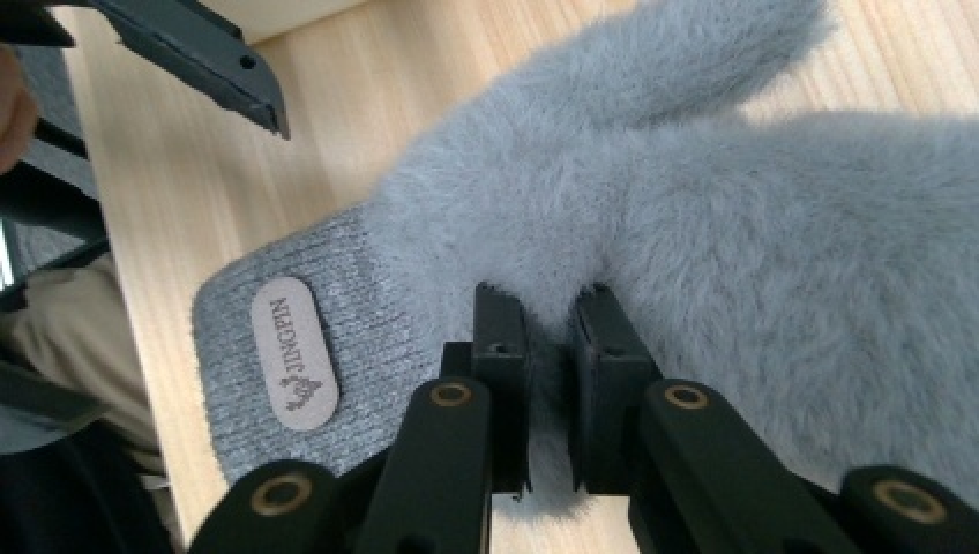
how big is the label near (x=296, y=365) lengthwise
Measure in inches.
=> 1.3
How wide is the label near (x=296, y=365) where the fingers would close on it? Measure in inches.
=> 0.5
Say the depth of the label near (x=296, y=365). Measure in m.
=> 0.100
